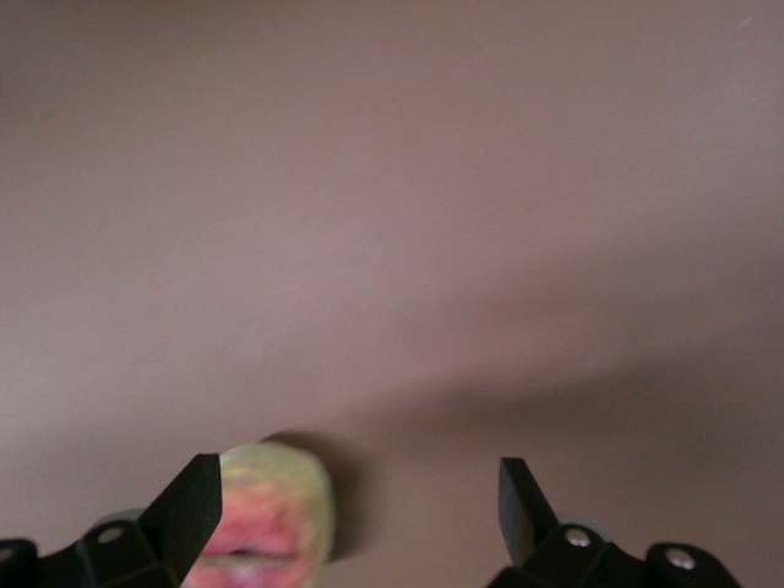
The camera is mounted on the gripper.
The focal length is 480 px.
<question>In the image from the wrist camera, what shift lines the gripper up on the peach @ (271, 542)? (Unit: inches)</question>
<answer>1.8 inches to the left and 2.3 inches down, roughly.</answer>
<question>Along the viewing direction, how far away is the peach @ (271, 542)? (Unit: inches)</question>
<answer>It's 8.5 inches away.</answer>
